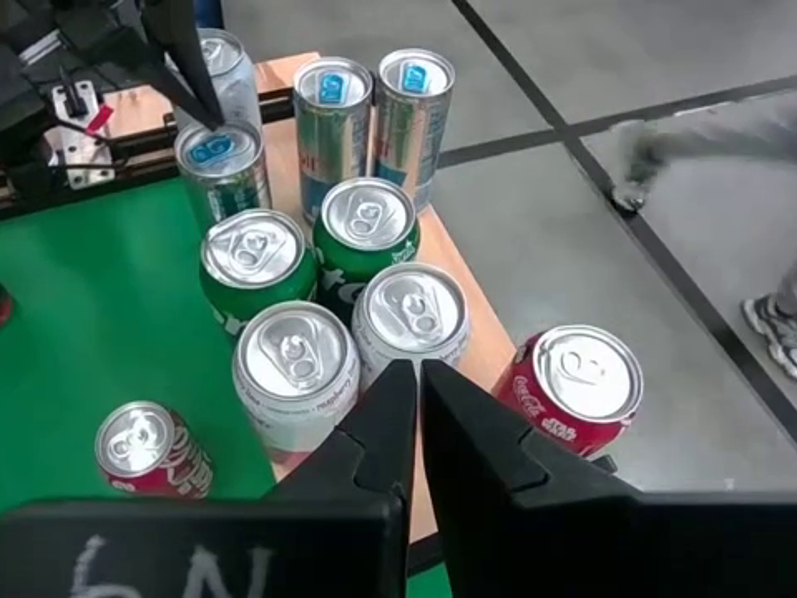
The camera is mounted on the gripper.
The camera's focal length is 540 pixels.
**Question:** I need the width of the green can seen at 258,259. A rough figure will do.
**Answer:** 0.06 m

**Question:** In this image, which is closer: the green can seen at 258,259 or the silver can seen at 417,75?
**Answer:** the green can

